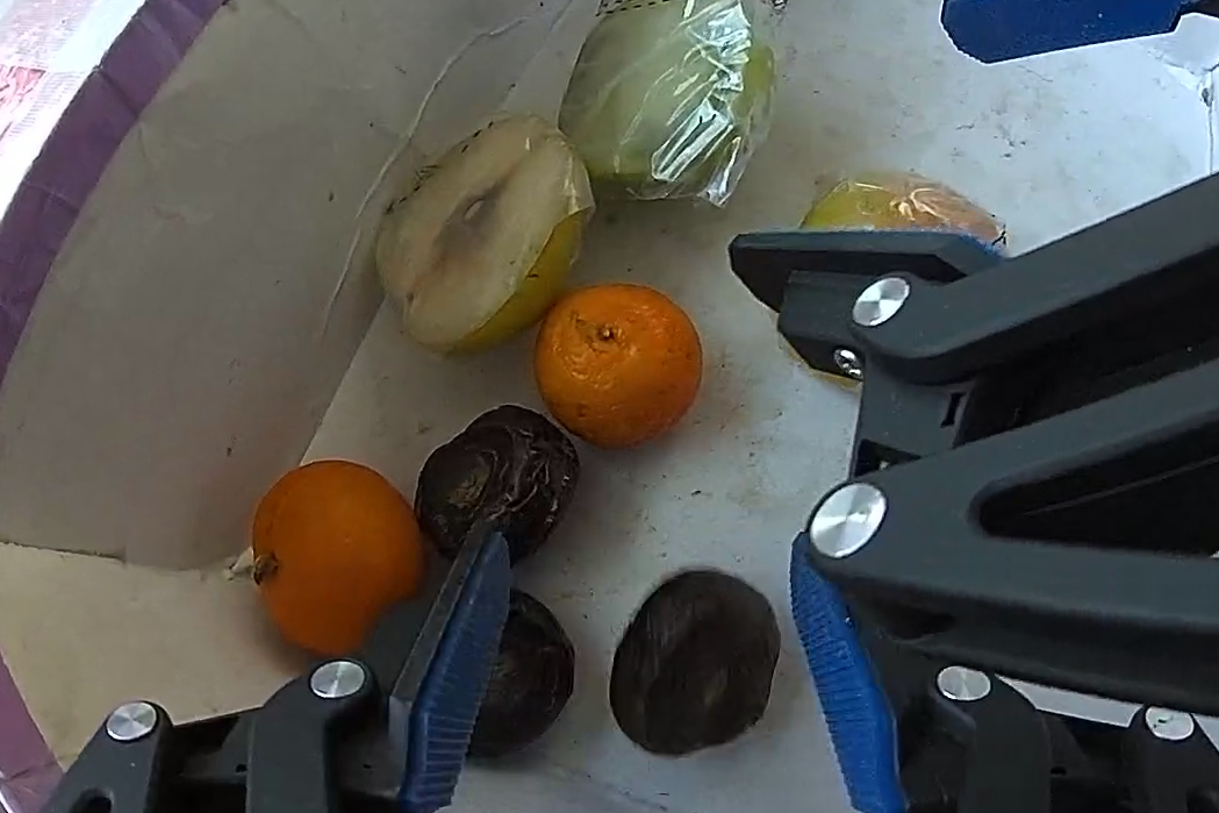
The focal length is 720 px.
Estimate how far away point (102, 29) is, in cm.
9.7
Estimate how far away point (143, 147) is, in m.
0.101
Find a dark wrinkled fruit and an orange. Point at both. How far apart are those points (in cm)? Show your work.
Dark wrinkled fruit: pixel (696, 660), depth ≈ 13.0 cm
Orange: pixel (618, 355), depth ≈ 15.0 cm
Offset across the image ≈ 6.1 cm
Depth offset = 15.0 - 13.0 = 2.0 cm
Total distance = √(offset across the image² + depth offset²) = √(6.1² + 2.0²) = 6.4 cm
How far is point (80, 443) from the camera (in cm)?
10.3
